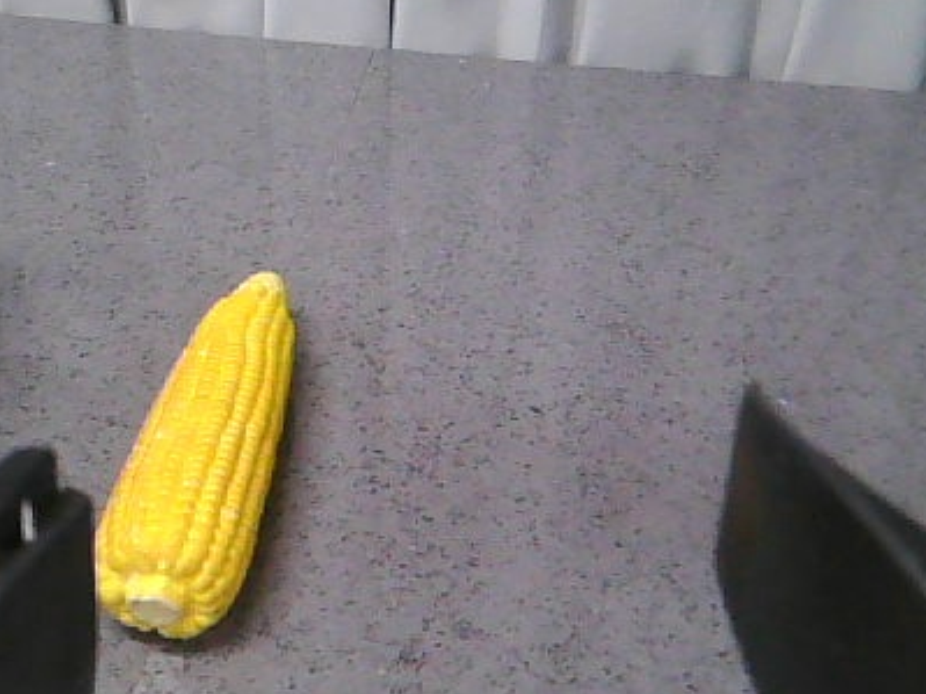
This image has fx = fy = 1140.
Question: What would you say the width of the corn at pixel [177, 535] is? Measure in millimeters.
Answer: 47 millimeters

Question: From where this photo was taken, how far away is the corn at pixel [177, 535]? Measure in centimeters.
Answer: 36.3 centimeters

